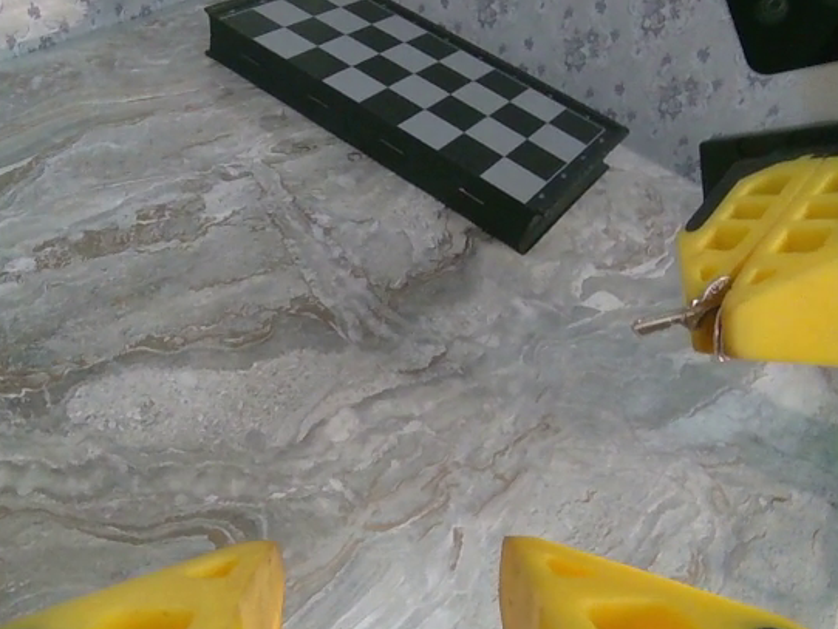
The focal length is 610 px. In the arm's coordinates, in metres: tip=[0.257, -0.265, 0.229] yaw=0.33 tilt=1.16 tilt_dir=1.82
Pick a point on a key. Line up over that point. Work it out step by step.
Key: at (688, 316)
Where the gripper would land: below the picture
Gap right in the picture ≈ 0.080 m
Gap up in the picture ≈ 0.073 m
Picture right, in the arm's axes = (cos(yaw), sin(yaw)) = (cos(0.33), sin(0.33)) = (0.946, 0.324)
Picture up, in the arm's axes = (-sin(yaw), cos(yaw)) = (-0.324, 0.946)
Move = gap right · picture right + gap up · picture up = 0.080 · (0.946, 0.324) + 0.073 · (-0.324, 0.946) = (0.052, 0.095) m
New position = tip + move = (0.257, -0.265) + (0.052, 0.095) = (0.309, -0.170) m
Length of the move = √(0.052² + 0.095²) = 0.108 m
Lined up before the move (within 0.02 m)? 0.108 ≥ 0.02, so no
